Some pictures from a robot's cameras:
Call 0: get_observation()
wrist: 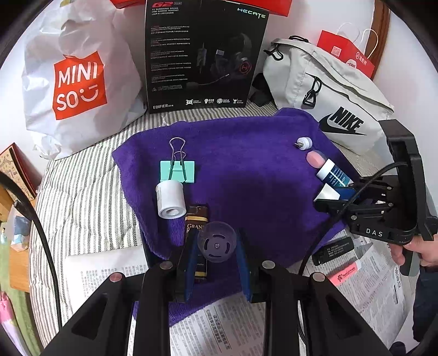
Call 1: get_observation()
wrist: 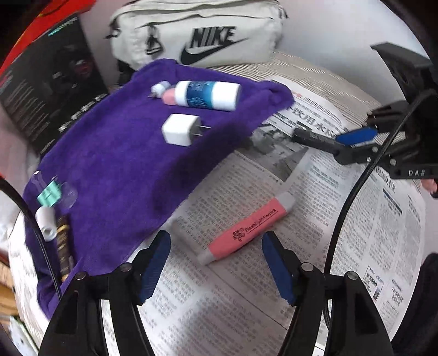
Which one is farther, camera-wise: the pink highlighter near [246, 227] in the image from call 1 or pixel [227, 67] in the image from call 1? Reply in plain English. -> That would be pixel [227, 67] in the image from call 1.
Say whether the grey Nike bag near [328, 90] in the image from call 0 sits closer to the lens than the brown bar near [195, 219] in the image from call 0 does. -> No
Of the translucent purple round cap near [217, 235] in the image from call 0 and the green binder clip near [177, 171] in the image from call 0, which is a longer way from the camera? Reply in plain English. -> The green binder clip, it's more distant.
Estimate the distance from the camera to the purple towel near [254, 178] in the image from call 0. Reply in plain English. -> 221 mm or so.
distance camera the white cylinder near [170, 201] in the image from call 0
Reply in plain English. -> Close to 157 mm.
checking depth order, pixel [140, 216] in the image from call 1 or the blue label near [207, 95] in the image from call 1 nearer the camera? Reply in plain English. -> Pixel [140, 216] in the image from call 1 is closest.
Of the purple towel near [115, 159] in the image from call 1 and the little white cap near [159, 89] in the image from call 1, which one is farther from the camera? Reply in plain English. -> My answer is the little white cap.
